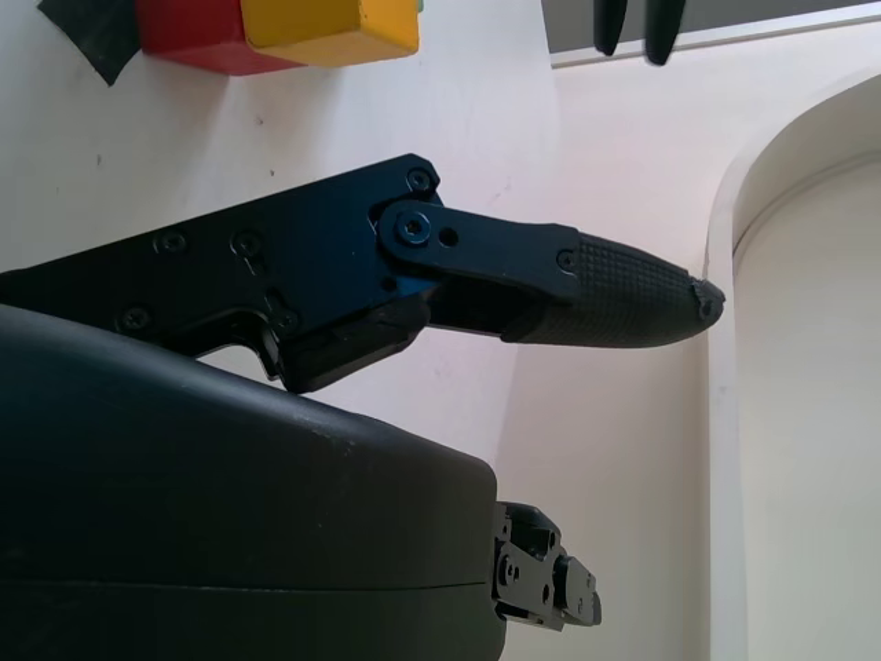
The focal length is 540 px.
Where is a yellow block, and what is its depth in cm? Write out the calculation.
Location: (322, 33)
Edge pixels: (245, 33), (417, 33)
Apparent size = 417 - 245 = 172 px
Actual size ~ 5.9 cm
Distance = focal length * actual size / apparent size = 540 * 5.9 / 172 = 18.5 cm
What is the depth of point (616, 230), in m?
0.72
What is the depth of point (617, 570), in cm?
52.7
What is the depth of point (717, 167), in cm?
74.2
